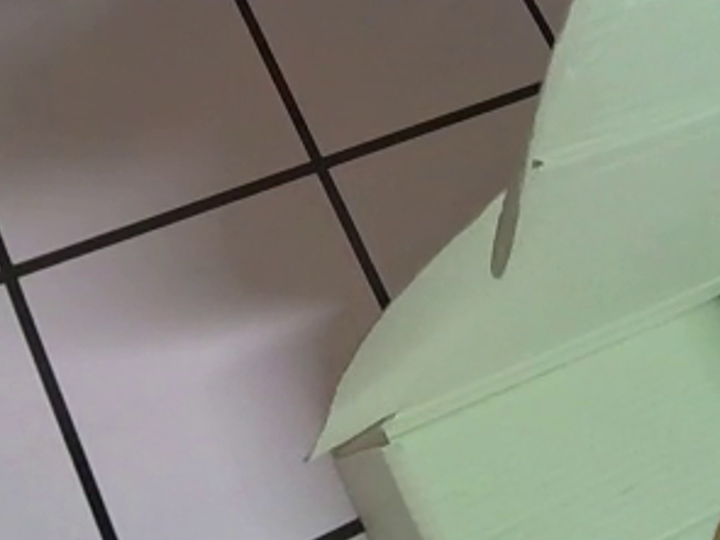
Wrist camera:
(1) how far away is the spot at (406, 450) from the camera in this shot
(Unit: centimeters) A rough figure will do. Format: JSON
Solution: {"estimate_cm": 28}
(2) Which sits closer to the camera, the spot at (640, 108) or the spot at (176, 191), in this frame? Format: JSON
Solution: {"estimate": "spot at (640, 108)"}
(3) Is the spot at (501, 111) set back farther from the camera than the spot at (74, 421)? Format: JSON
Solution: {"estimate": true}
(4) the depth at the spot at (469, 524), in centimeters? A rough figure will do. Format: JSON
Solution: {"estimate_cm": 28}
